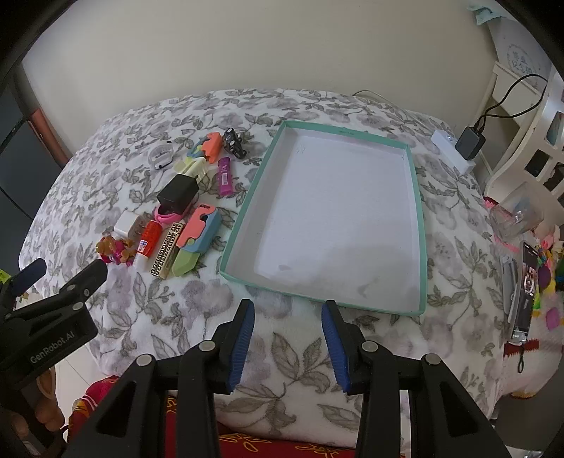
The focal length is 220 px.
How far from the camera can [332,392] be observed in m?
0.191

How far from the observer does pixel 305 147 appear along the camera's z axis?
13.67 inches

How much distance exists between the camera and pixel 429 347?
0.202m

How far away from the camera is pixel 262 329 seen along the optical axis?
0.741 ft

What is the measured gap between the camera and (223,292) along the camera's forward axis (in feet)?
0.809

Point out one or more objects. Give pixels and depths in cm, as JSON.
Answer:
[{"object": "empty tray", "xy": [418, 226], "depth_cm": 25.3}]

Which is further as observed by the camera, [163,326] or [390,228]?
[390,228]

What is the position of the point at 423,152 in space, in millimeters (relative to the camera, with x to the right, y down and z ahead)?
(282, -198, 349)

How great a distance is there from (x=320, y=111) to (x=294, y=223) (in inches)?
12.02

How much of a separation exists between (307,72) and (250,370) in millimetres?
657

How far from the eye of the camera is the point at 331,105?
0.421m

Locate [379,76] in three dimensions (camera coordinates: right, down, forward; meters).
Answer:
(0.248, -0.455, 0.398)

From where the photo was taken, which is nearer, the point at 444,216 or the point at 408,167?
the point at 444,216

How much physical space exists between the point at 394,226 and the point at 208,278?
0.839 ft

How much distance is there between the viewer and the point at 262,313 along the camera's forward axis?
0.234 metres

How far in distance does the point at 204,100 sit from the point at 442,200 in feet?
2.065

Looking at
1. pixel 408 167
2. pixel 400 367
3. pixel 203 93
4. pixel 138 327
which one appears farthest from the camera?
pixel 203 93

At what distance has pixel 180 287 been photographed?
250 mm
